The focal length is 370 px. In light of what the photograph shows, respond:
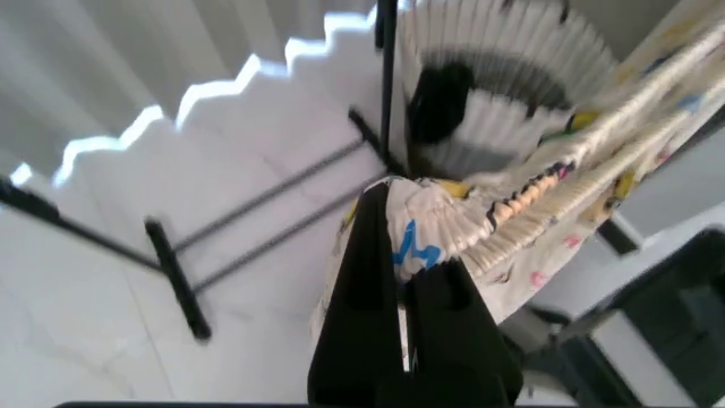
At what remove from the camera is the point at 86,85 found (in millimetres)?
1054

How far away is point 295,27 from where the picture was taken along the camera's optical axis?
4.282 ft

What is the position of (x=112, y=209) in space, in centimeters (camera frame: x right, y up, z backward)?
(-76.3, -1.1, -112.1)

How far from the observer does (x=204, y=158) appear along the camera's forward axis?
1.196 meters

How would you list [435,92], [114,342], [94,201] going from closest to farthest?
1. [435,92]
2. [114,342]
3. [94,201]

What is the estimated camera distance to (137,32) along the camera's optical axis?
1.022 meters

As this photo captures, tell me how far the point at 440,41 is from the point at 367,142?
389 mm

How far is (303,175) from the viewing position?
1169 mm

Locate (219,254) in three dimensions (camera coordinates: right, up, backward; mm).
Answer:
(-412, -142, -1066)

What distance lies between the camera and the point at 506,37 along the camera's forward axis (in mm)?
918

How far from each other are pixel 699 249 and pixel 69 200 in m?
1.498

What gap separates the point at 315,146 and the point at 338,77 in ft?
0.984

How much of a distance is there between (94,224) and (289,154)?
0.620m

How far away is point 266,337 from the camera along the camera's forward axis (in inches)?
38.09

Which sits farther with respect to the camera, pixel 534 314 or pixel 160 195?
pixel 160 195

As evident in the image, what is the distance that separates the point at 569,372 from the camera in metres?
0.448

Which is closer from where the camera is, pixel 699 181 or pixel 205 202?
pixel 699 181

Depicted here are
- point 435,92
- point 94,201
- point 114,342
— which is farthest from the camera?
point 94,201

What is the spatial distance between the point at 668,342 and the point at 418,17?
2.604 ft

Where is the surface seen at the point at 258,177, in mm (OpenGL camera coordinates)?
(-325, 89, -1170)

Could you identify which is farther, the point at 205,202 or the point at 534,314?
the point at 205,202

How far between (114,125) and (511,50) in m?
1.228

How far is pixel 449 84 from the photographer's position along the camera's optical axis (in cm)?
68.8
